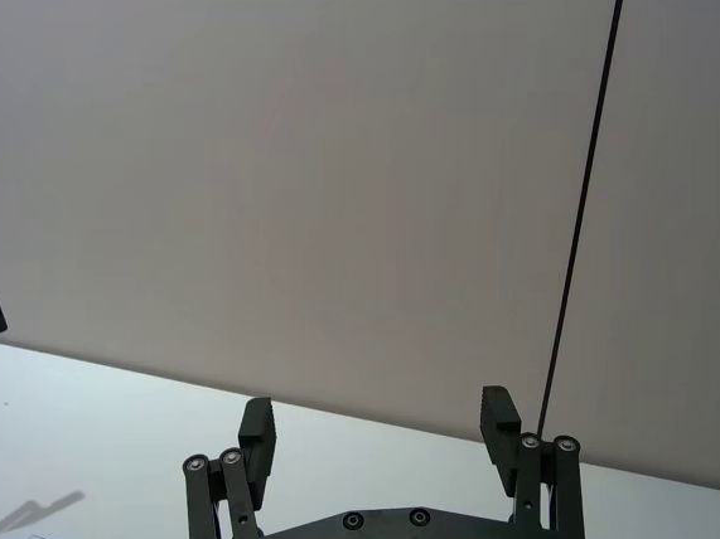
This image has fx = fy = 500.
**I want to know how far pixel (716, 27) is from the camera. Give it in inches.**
12.7 in

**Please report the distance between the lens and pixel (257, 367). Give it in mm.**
512 mm

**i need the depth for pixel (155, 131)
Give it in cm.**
46.3 cm

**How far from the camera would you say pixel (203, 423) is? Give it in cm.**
45.2 cm

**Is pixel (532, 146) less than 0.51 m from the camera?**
Yes

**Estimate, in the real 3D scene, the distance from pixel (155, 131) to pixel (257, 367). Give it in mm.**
249 mm

